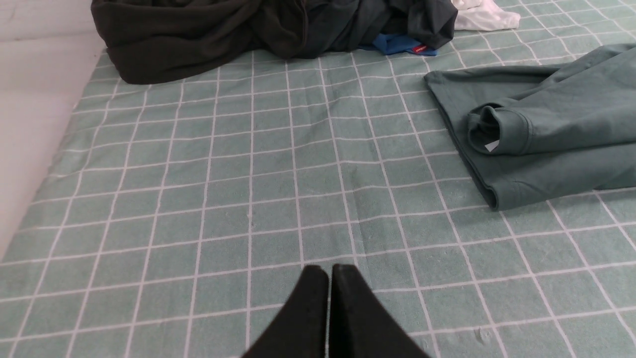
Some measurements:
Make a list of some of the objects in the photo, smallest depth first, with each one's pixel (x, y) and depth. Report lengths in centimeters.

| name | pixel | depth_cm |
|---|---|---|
| black cloth | [147, 41] | 60.0 |
| black cloth | [334, 25] | 62.0 |
| blue cloth | [387, 44] | 63.3 |
| white cloth | [485, 15] | 67.1 |

